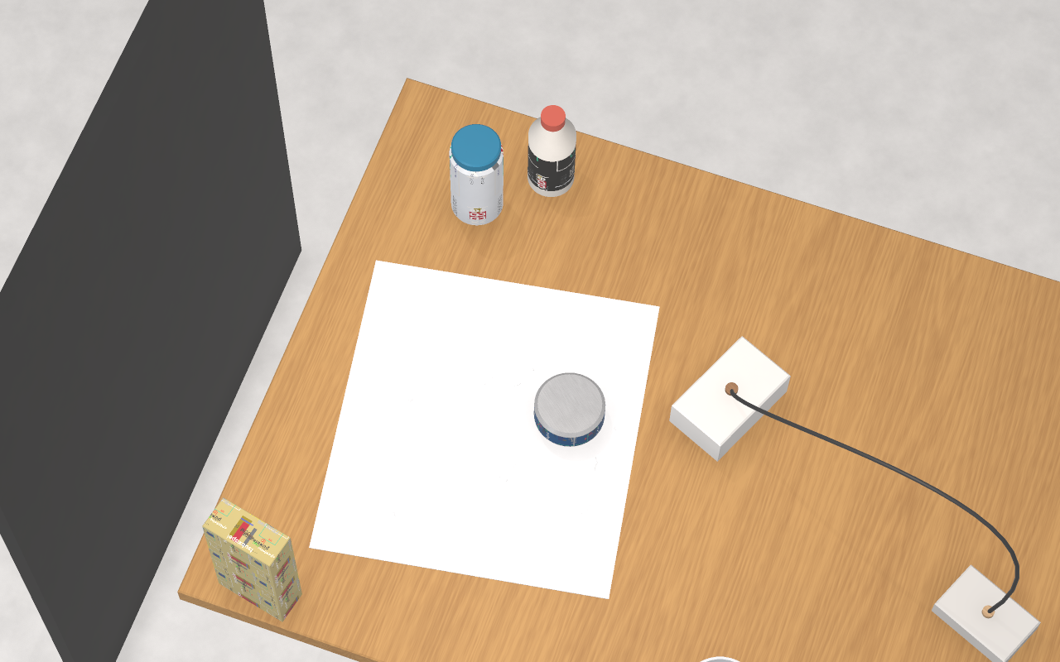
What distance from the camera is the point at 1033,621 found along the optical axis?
2.86 meters

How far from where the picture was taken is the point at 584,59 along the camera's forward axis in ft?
12.94

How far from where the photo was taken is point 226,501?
274.4 cm

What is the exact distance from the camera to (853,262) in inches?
121.61

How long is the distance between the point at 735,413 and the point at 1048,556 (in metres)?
0.40

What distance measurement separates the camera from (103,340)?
2982 mm

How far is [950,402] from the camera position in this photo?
9.862ft

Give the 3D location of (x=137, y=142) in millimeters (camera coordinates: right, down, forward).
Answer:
(-453, -217, 2868)

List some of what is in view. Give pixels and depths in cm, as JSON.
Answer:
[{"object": "box", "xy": [252, 559], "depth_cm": 272.6}, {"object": "bottle", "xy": [551, 152], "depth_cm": 303.0}]

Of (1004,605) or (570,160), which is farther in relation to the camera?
(570,160)

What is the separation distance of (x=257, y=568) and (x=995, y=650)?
0.84m

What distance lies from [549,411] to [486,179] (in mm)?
292

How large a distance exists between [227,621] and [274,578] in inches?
31.46

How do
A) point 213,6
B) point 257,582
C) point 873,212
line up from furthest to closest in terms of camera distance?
point 873,212 → point 213,6 → point 257,582

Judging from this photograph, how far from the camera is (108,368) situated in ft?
9.96

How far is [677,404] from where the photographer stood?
2.95 metres

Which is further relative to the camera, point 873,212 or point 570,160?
point 873,212

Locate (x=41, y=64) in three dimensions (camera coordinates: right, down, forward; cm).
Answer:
(-77.0, -42.0, 392.9)
